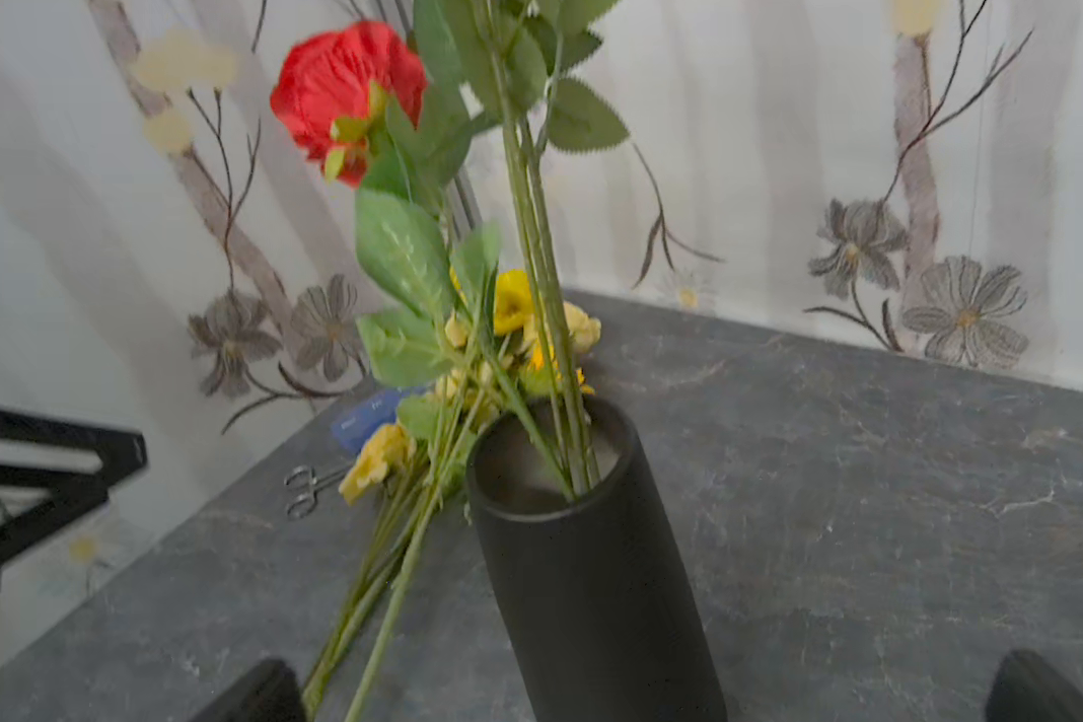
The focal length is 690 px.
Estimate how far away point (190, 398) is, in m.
0.668
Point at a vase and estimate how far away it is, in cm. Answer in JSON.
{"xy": [583, 564], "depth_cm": 26.8}
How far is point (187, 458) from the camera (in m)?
0.676
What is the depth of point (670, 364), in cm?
70.0
